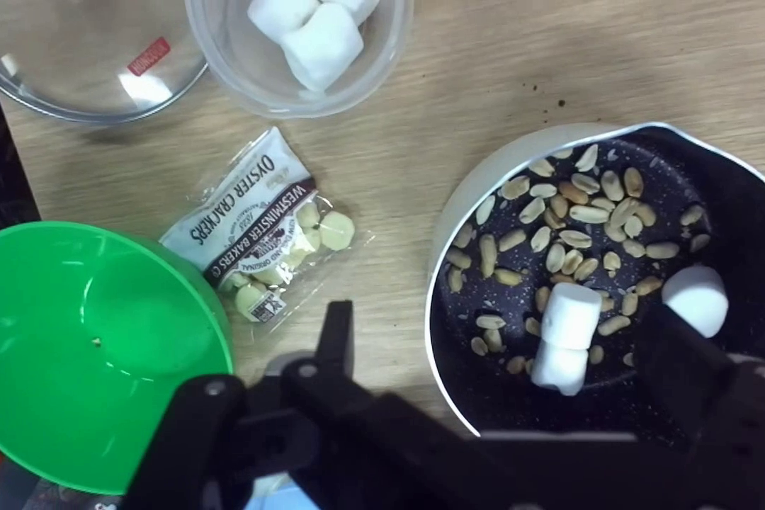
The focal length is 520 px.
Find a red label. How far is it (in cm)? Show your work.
Pixel: (157, 50)
Opposite edges: (132, 73), (167, 41)
Size in pixels = sqrt((167 - 132)^2 + (73 - 41)^2) = 47 px
Real size ≈ 2.5 cm
Depth = focal length * real size / size in pixels = 520 * 2.5 / 47 = 27.7 cm
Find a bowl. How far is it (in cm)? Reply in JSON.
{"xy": [88, 321], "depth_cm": 32.4}
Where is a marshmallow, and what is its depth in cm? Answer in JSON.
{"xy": [324, 44], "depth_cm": 22.4}
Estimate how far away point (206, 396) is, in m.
0.103
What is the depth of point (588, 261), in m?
0.281
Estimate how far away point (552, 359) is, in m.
0.279
